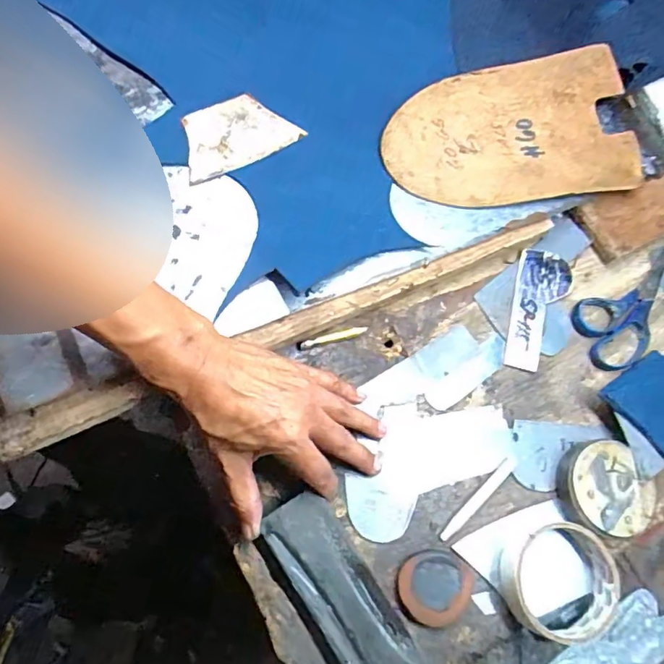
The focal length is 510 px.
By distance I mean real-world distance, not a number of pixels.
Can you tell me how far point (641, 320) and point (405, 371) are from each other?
9.72 inches

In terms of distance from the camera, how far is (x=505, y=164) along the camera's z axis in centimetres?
48.2

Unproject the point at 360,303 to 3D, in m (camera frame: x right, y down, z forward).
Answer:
(0.024, -0.024, 0.421)

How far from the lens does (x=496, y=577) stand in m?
0.392

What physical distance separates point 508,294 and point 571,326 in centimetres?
6.9

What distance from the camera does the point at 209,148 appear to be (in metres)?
0.438

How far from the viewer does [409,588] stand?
37.2 centimetres

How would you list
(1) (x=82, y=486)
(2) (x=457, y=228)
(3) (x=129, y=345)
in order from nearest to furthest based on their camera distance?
1. (3) (x=129, y=345)
2. (2) (x=457, y=228)
3. (1) (x=82, y=486)

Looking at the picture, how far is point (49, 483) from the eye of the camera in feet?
3.691

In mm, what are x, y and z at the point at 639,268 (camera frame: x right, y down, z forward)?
(312, -64, 515)

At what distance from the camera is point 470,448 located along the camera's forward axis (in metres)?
0.423

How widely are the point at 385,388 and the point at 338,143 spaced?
9.16 inches

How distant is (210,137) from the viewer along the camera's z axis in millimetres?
440

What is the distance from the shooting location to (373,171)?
46.5 centimetres

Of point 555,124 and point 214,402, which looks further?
point 555,124

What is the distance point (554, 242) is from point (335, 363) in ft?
0.840

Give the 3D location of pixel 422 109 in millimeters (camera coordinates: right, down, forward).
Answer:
(84, -208, 475)

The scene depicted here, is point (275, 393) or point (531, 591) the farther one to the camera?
point (531, 591)

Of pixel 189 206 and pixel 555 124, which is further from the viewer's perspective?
pixel 555 124

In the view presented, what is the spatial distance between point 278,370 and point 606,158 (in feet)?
1.283

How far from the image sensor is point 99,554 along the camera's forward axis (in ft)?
3.559

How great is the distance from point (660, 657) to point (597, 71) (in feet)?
1.734

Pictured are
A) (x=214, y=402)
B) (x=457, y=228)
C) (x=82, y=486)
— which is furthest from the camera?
(x=82, y=486)
